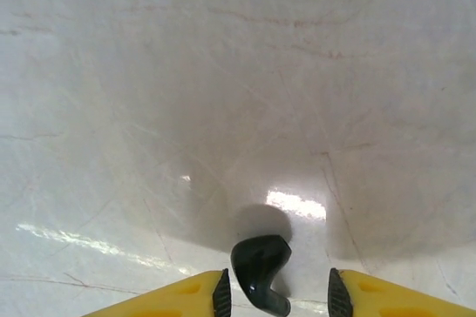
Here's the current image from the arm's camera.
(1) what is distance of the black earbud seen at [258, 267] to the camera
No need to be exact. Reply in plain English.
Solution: It's roughly 9 cm from the lens.
